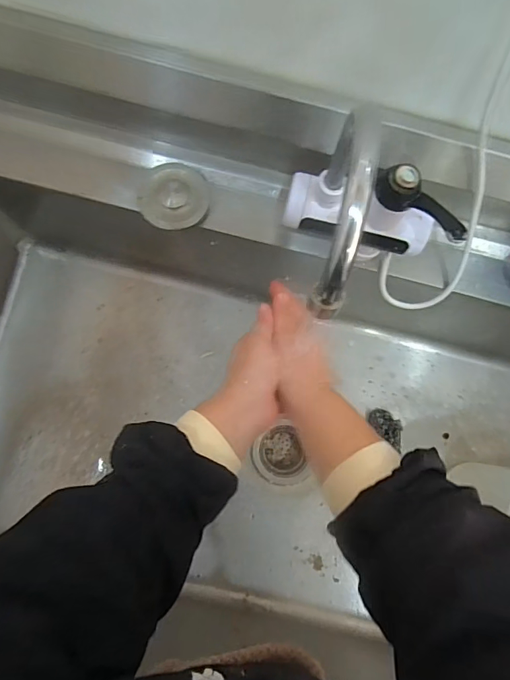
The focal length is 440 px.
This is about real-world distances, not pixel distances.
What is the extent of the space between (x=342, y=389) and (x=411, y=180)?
1.552ft

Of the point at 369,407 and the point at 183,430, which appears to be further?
the point at 369,407

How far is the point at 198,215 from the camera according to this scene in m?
0.540

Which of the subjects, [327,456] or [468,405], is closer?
[327,456]

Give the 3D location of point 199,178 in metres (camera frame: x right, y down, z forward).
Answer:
(-0.067, -0.194, 0.530)

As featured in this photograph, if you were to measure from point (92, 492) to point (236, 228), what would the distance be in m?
0.355

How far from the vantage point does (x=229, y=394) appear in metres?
0.378

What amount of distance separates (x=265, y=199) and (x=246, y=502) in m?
0.494

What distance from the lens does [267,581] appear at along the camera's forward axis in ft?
2.344

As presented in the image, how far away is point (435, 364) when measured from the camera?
2.641 ft

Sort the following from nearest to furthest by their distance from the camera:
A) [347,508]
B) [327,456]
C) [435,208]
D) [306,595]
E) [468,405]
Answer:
[347,508]
[327,456]
[435,208]
[306,595]
[468,405]

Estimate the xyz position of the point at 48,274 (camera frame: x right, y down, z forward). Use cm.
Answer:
(-36.0, -11.3, 76.8)

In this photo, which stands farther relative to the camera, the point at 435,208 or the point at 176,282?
the point at 176,282

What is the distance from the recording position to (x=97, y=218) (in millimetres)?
684

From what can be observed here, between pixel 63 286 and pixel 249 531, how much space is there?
52.9cm

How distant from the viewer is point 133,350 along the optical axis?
767mm

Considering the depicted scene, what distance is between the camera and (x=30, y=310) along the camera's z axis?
0.755m

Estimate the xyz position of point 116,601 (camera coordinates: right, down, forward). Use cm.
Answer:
(-9.3, 17.6, 29.6)

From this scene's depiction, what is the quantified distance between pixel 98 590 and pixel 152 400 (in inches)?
18.33

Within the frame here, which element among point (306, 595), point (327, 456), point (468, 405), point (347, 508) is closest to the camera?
point (347, 508)

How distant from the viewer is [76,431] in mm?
722

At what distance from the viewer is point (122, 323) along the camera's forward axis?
0.777 m

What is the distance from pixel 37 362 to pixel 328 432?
58.1cm
